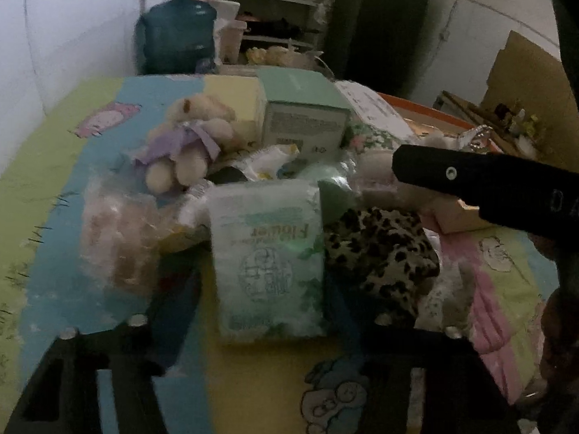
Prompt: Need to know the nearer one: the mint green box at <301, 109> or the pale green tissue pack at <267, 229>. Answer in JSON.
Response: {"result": "pale green tissue pack"}

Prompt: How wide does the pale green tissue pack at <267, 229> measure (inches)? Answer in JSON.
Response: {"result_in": 1.9}

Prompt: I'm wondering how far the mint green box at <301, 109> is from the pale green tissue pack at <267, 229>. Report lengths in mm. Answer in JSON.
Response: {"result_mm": 99}

